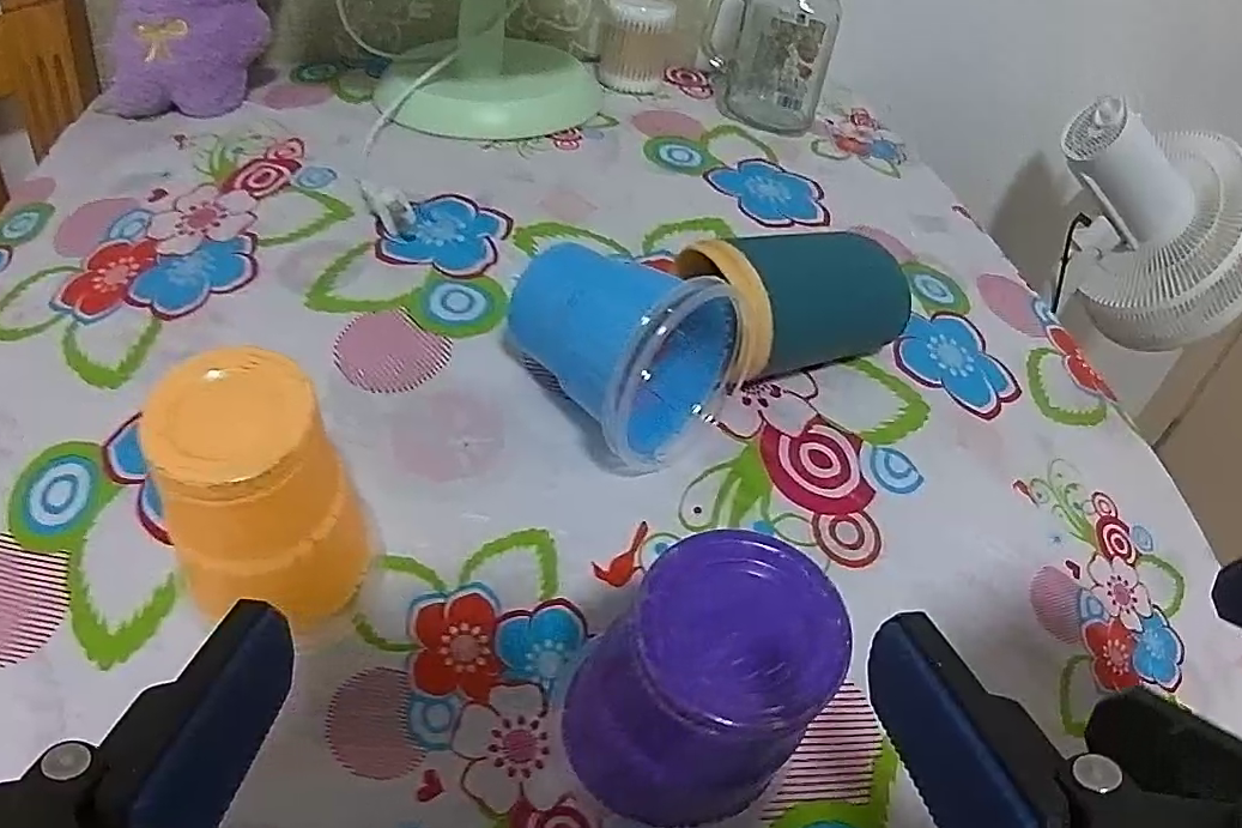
Given the blue cup at (636,345) and the purple plush, the object that is smaller in reality is the blue cup.
The answer for where the blue cup at (636,345) is vertically in the image relative to the purple cup at (696,696) is up.
Considering only the image's vertical axis, the way the purple plush lies from the blue cup at (636,345) is up.
the purple cup at (696,696) is the destination; in depth from the camera, the white floor fan goes closer
In this picture, the blue cup at (636,345) is positioned, with respect to the purple plush, to the right.
the purple plush is the destination; in depth from the camera, the purple cup at (696,696) goes farther
To place the white floor fan at the blue cup at (636,345), the robot would have to move it horizontally to the left in the image.
toward the blue cup at (636,345), the camera-relative depth direction for the purple cup at (696,696): farther
